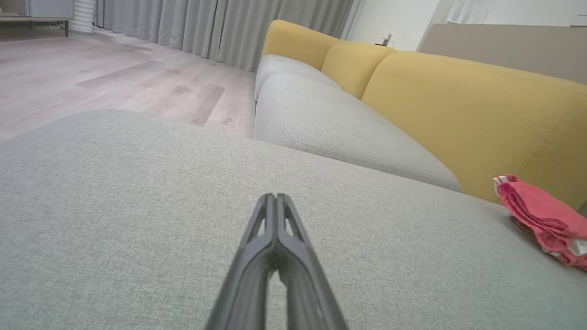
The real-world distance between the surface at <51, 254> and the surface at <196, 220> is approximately 10.2 cm.
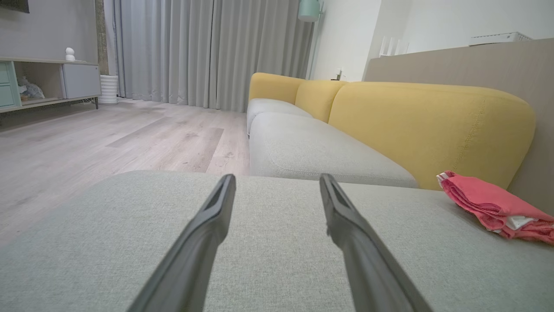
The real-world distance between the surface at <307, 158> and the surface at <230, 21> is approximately 333.9 cm.
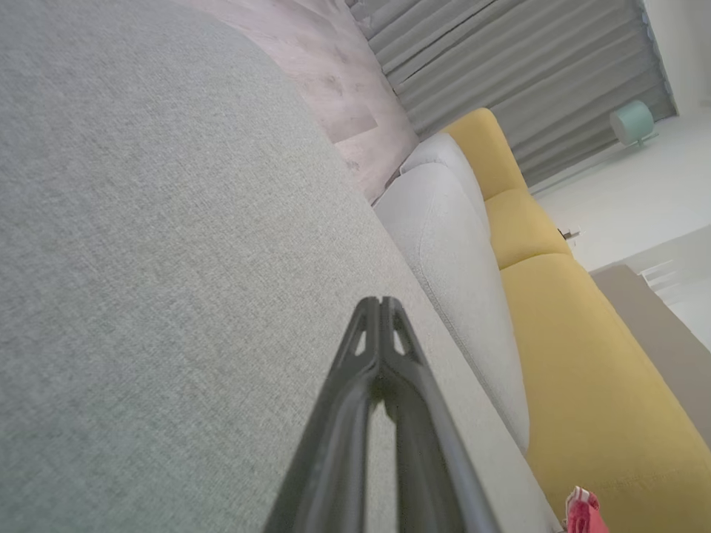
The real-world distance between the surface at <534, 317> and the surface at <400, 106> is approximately 266.3 cm.
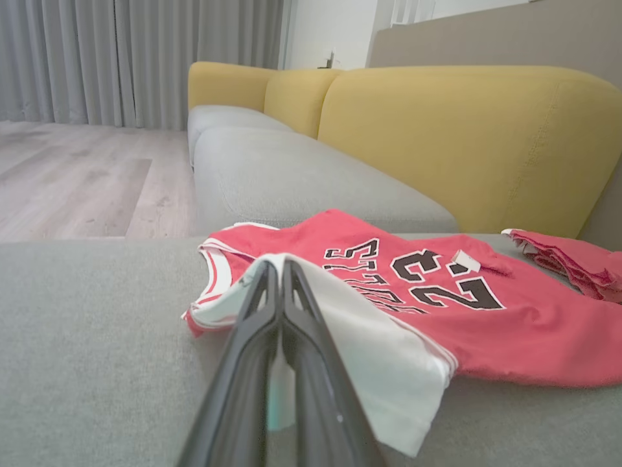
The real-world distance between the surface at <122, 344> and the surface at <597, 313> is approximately 42.7 cm.
